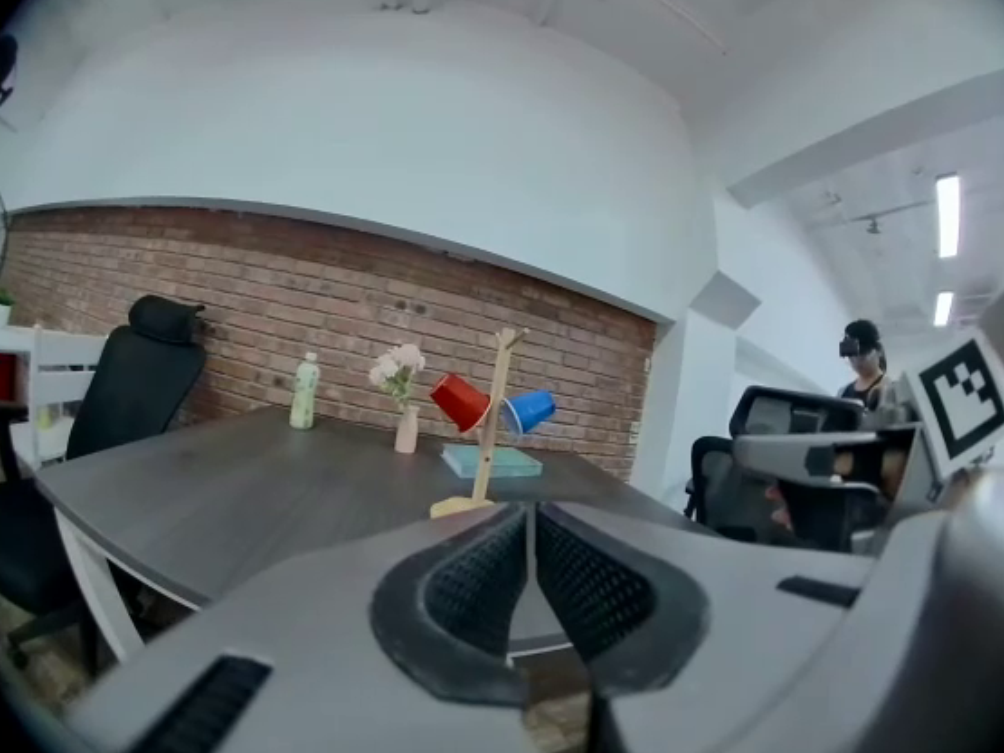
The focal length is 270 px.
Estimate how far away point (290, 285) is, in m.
0.78
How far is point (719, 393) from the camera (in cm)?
115.7
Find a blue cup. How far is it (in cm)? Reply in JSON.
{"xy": [529, 409], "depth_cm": 43.4}
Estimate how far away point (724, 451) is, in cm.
59.8
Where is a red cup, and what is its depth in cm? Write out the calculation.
Location: (453, 393)
Opposite edges: (434, 386), (482, 419)
Size in pixels = √((482 − 434)² + (419 − 386)²) = 58 px
True size ≈ 8.6 cm
Distance from the camera = focal length × true size ÷ size in pixels = 270 × 8.6 ÷ 58 = 40.0 cm
